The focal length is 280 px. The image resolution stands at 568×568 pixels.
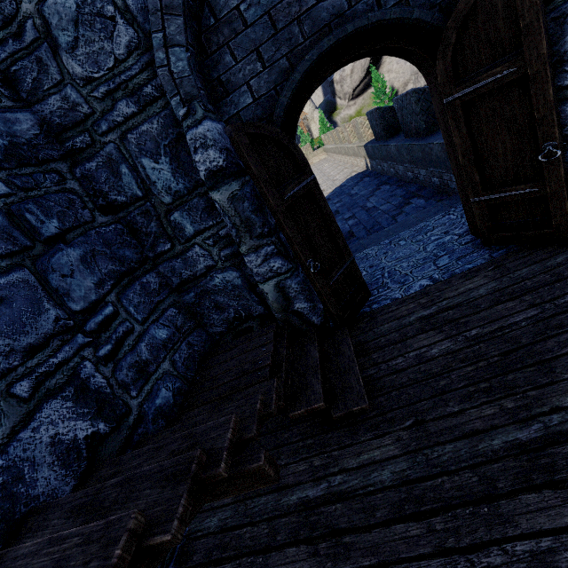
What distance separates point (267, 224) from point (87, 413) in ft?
7.48

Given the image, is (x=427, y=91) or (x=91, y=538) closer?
(x=91, y=538)

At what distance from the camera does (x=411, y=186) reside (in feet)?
23.8

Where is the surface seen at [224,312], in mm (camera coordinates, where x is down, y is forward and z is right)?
(387, 3807, -791)

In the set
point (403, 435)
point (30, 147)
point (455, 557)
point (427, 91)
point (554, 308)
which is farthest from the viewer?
point (427, 91)

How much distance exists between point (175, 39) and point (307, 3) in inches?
52.1

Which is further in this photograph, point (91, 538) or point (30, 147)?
point (30, 147)

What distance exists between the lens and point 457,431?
2.02 metres

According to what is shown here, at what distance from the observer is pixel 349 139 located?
14.7 metres

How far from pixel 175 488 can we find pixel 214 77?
3.56 metres

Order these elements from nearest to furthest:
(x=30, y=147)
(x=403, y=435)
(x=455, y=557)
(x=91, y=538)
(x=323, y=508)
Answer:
(x=91, y=538), (x=455, y=557), (x=323, y=508), (x=403, y=435), (x=30, y=147)

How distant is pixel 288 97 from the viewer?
2.95m

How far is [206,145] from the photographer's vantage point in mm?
2736

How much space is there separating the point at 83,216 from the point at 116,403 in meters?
1.88

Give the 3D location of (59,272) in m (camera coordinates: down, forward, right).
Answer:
(-0.10, 2.40, -1.90)

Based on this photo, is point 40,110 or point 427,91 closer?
point 40,110

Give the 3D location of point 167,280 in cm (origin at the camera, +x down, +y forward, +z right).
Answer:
(-4, 350, -144)

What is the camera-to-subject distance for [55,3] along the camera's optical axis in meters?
2.50

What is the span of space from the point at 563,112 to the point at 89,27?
4.32 meters

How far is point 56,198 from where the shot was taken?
270cm

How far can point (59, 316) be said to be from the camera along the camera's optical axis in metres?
2.24

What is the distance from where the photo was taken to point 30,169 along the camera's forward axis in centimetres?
259

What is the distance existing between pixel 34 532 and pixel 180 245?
263cm
